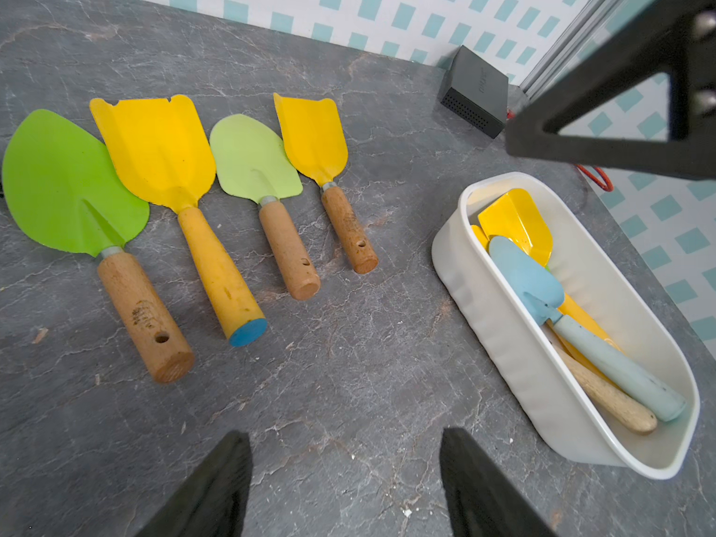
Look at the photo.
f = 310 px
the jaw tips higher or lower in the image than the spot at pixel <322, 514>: higher
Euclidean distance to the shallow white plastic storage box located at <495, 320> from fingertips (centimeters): 20.9
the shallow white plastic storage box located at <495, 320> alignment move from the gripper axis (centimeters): right 12.7, down 6.4
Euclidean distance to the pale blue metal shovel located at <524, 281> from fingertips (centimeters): 30.0
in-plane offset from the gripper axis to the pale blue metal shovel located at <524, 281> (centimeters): right 18.9, down 6.9
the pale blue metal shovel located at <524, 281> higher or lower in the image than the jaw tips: higher
